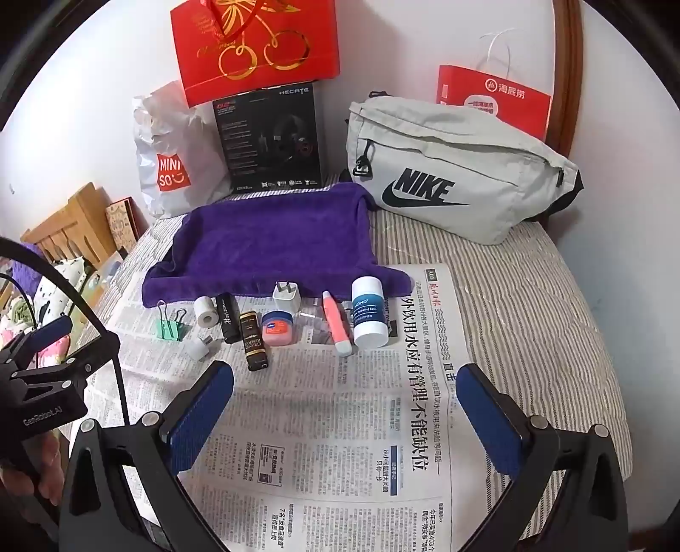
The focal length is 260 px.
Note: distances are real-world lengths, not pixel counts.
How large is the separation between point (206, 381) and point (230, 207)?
1.470 ft

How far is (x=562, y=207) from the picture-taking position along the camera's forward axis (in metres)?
0.369

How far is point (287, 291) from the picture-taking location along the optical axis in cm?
30.4

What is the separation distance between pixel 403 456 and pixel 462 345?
13.7cm

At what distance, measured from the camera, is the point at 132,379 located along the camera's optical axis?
24.3cm

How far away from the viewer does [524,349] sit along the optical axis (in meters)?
0.259

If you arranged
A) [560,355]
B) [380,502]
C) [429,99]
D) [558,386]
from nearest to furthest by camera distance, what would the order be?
1. [380,502]
2. [558,386]
3. [560,355]
4. [429,99]

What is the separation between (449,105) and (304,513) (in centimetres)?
57.0

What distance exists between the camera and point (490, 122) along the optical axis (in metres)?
0.301

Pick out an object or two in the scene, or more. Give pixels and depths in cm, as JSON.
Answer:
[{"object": "newspaper", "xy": [323, 424], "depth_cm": 22.2}]

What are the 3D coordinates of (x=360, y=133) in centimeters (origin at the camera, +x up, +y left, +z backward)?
(26.7, -2.5, -38.9)

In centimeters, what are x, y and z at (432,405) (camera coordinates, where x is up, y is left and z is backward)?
(-11.3, -8.4, -22.6)

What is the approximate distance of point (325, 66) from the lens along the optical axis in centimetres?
33.2

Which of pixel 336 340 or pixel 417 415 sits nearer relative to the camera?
pixel 417 415

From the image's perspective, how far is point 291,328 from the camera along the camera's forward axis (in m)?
0.286

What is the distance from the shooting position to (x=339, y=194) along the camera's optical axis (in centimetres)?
44.0

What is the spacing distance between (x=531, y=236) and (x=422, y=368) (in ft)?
1.212

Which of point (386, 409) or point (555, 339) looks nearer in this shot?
point (386, 409)
